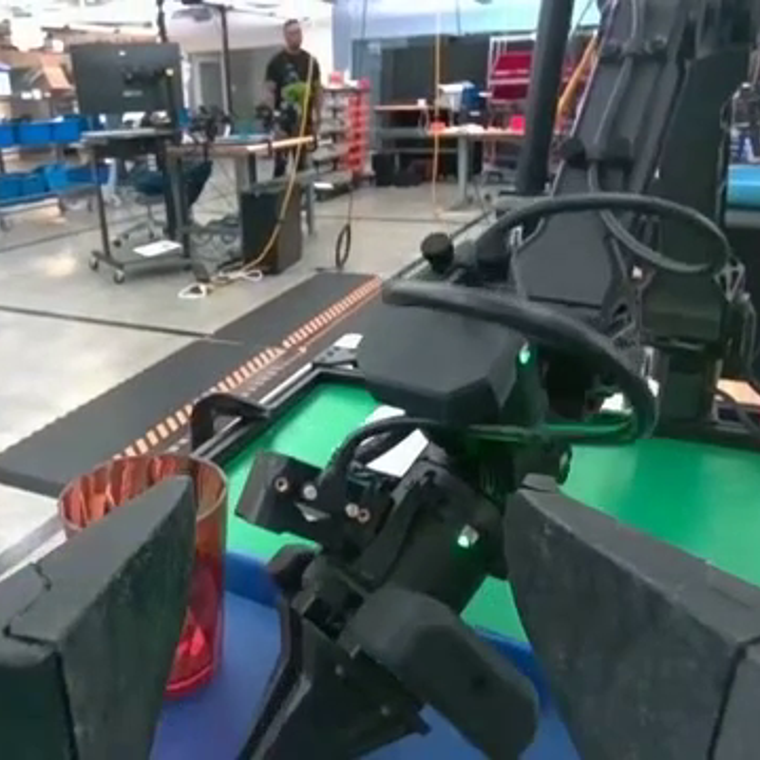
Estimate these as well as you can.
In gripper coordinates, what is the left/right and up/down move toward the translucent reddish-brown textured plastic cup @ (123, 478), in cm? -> 12 cm to the left / 15 cm down
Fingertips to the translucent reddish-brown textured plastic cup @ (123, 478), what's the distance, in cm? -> 35 cm
